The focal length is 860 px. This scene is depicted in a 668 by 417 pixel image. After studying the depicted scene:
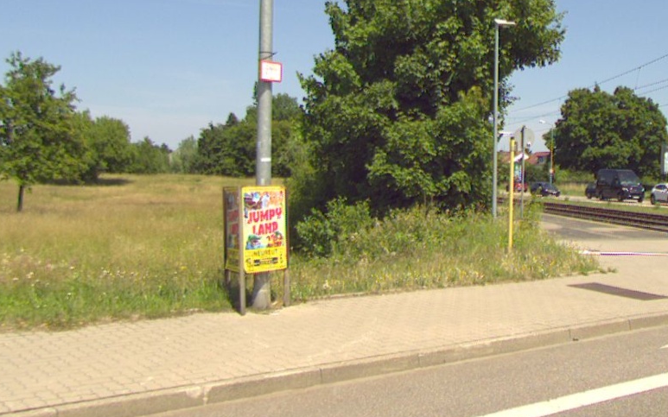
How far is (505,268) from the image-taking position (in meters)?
11.7

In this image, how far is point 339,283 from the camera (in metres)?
10.3

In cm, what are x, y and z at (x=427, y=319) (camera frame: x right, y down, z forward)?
(95, 107, 861)

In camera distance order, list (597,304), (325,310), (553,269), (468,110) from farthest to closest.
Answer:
(468,110), (553,269), (597,304), (325,310)

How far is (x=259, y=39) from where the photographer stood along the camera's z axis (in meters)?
8.96

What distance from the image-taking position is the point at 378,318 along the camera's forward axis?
335 inches

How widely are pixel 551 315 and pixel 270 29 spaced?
412cm

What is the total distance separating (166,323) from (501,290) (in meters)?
4.25

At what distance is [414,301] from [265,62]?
2998 millimetres

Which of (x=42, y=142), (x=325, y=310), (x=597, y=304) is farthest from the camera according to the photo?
(x=42, y=142)

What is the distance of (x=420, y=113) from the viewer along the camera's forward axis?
2361 centimetres

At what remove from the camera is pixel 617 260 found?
47.8 ft

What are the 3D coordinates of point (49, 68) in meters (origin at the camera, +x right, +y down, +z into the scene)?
(-14.78, -7.05, 45.77)

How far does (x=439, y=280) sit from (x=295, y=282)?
77.9 inches

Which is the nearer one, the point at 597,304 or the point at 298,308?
the point at 298,308

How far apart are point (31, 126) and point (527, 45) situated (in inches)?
1099

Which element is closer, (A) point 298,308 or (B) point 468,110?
(A) point 298,308

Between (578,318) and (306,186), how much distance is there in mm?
24652

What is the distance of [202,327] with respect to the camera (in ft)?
26.0

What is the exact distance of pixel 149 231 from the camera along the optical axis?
107ft

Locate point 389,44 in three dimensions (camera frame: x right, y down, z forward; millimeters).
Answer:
(1629, -4531, 24453)

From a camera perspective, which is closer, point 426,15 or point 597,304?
point 597,304

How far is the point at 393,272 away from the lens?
1113cm
